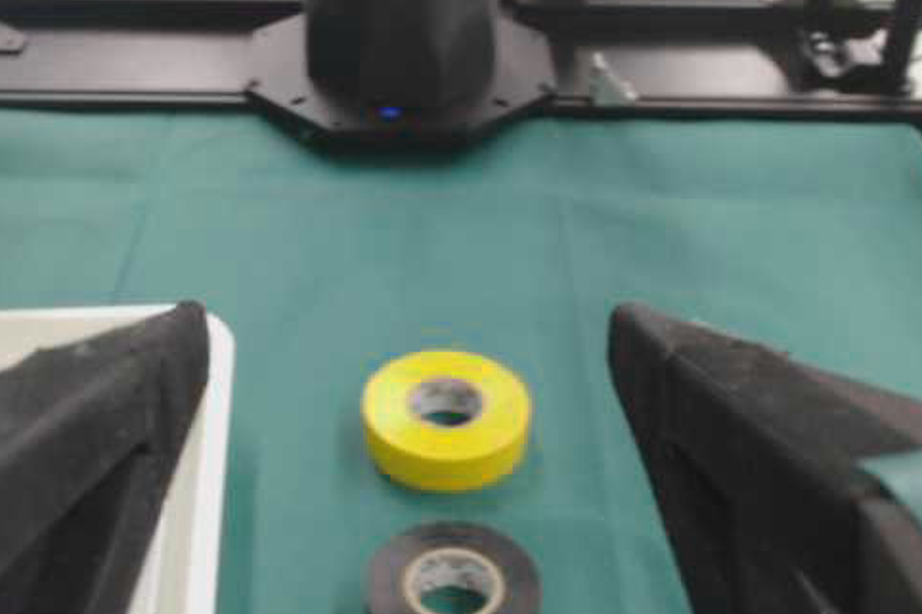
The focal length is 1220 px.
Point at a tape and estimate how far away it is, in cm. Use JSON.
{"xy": [448, 414], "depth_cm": 55.7}
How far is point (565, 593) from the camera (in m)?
0.48
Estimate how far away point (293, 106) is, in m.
0.76
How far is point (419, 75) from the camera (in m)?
0.76
